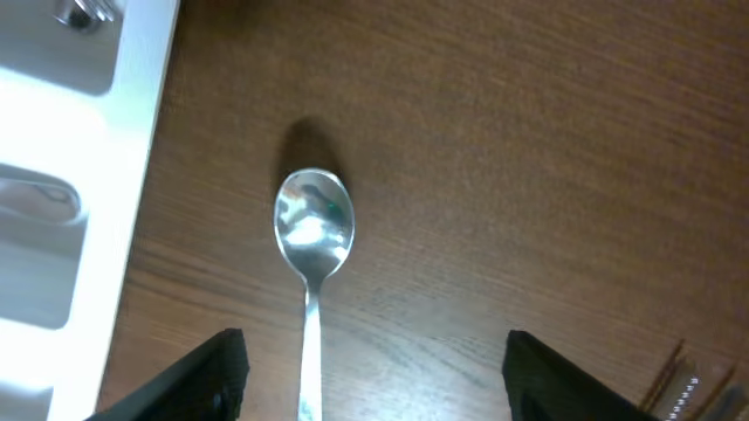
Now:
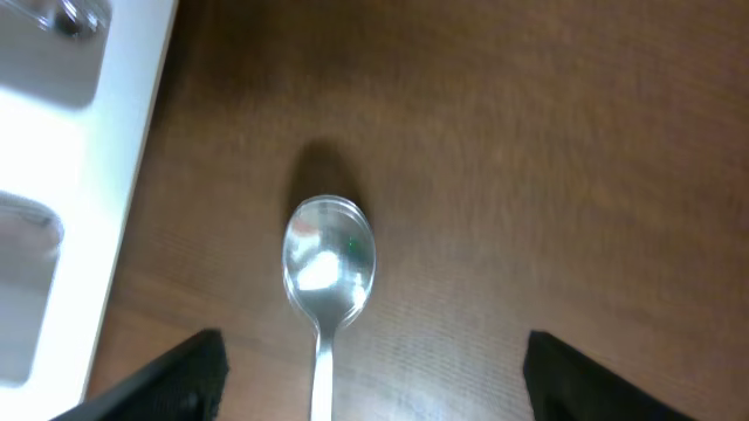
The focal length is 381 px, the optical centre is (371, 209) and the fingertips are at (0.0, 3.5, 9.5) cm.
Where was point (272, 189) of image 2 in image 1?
[263, 162]
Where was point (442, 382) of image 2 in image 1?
[416, 329]
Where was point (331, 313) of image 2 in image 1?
[317, 270]
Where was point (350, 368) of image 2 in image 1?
[334, 317]
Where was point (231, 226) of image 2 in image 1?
[228, 194]
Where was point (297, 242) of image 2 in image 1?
[286, 206]
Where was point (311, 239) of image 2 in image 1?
[299, 204]
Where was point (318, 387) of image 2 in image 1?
[308, 334]
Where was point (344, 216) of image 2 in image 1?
[326, 183]
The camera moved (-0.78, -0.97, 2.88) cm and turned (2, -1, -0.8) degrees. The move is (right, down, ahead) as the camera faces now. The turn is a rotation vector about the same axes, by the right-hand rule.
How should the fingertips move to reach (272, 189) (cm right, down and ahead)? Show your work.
Match in image 1: (263, 162)
Lens distortion: small
Without the rotation = (263, 162) rotated by (-2, 1, 0.8) degrees = (271, 174)
Disparity in y = 174 − 189 = -15 px
Pixels from centre = 174 − 209 = -35 px
Depth = (focal length × move down − pixels from centre × move ahead) / disparity = (381 × (-0.97) − (-35) × 2.88) / (-15) = (-369.57 − (-100.8)) / (-15) = -268.77 / (-15) = 17.9 cm
Right of the camera = (x − centre x) × depth / focal length = (272 − 371) × 17.9 / 381 = -4.7 cm
Down from the camera = (y − centre y) × depth / focal length = (189 − 209) × 17.9 / 381 = -0.9 cm
From the fingertips = (right, down, depth) − fingertips = (-4.7, -0.9, 17.9) − (0.0, 3.5, 9.5) = (-4.7, -4.4, 8.4) cm
Would the fingertips close on that exact spot? no
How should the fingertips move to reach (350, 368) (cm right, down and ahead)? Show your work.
Match in image 1: (334, 317)
Lens distortion: small
Without the rotation = (334, 317) rotated by (-2, 1, 0.8) degrees = (339, 331)
Disparity in y = 331 − 368 = -37 px
Pixels from centre = 331 − 209 = 122 px
Depth = (focal length × move down − pixels from centre × move ahead) / disparity = (381 × (-0.97) − 122 × 2.88) / (-37) = (-369.57 − 351.36) / (-37) = -720.93 / (-37) = 19.5 cm
Right of the camera = (x − centre x) × depth / focal length = (350 − 371) × 19.5 / 381 = -1.1 cm
Down from the camera = (y − centre y) × depth / focal length = (368 − 209) × 19.5 / 381 = 8.1 cm
From the fingertips = (right, down, depth) − fingertips = (-1.1, 8.1, 19.5) − (0.0, 3.5, 9.5) = (-1.1, 4.6, 10.0) cm
Would the fingertips close on that exact spot? no
